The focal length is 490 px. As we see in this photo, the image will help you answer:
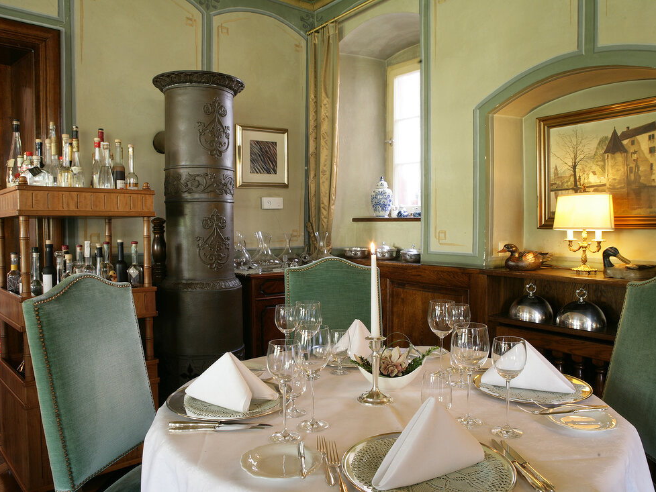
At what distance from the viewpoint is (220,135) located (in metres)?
2.97

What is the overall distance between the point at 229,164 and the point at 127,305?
5.40 ft

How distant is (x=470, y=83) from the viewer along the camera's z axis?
3.01 meters

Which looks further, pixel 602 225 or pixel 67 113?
pixel 67 113

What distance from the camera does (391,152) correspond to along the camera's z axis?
4.27 m

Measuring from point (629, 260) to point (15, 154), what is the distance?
3389mm

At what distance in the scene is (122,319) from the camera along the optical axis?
151 centimetres

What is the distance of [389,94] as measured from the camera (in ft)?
14.0

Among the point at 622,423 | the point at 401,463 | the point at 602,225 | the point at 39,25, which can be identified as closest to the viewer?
the point at 401,463

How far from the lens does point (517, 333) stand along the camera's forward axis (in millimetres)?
2763

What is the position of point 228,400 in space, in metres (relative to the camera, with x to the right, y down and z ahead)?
(-0.24, 0.38, 1.21)

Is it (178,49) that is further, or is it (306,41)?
(306,41)

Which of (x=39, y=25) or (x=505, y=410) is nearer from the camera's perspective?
(x=505, y=410)

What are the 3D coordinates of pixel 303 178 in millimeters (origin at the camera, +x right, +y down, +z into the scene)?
(-210, -589, 4286)

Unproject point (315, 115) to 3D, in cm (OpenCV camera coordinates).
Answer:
(-10, -110, 416)

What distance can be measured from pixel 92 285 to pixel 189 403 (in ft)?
1.58

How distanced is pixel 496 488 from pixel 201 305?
232 cm

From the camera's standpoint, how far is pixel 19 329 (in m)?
2.28

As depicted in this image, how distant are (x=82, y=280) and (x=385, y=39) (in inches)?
133

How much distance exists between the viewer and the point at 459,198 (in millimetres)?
3100

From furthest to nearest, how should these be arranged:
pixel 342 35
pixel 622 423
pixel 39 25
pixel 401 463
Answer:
pixel 342 35
pixel 39 25
pixel 622 423
pixel 401 463

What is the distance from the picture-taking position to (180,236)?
116 inches

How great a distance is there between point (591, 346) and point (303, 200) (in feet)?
8.36
